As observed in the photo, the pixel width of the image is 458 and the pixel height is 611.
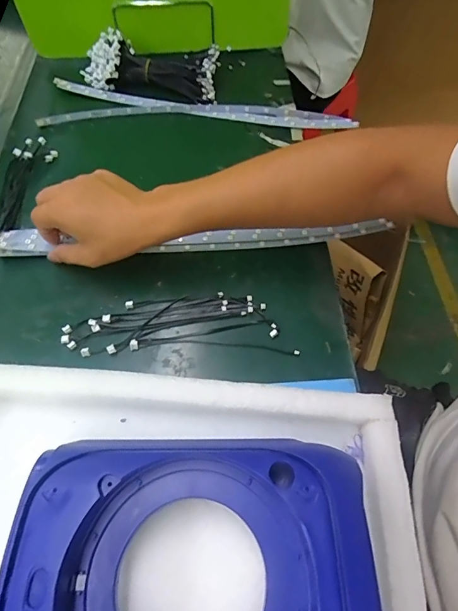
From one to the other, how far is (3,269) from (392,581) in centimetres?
44.8

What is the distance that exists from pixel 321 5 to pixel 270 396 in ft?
2.862

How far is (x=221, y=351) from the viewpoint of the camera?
0.374m

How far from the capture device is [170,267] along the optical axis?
422 millimetres

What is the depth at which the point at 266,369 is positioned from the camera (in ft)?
1.194

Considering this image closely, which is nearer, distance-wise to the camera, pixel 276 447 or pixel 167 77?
pixel 276 447

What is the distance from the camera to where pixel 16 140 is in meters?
0.536

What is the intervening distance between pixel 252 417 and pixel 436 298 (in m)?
1.116

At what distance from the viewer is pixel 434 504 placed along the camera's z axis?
1.190ft

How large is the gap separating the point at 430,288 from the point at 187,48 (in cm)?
99.9

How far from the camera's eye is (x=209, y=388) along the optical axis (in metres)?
0.310

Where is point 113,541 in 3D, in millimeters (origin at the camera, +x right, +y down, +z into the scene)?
(-76, 155, 255)

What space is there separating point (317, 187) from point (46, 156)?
0.378 m

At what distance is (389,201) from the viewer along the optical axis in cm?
33.2

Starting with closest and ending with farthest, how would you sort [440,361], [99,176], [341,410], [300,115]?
[341,410]
[99,176]
[300,115]
[440,361]

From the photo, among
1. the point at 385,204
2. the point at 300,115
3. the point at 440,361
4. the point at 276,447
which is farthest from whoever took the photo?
the point at 440,361

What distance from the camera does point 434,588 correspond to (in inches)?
13.68

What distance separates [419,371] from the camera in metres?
1.140

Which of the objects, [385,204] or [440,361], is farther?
[440,361]

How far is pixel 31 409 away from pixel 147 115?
435 mm

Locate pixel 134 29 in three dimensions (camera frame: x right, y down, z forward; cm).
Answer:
(-14.8, -42.9, 60.3)

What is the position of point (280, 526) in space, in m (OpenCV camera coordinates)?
(0.035, 0.149, 0.261)
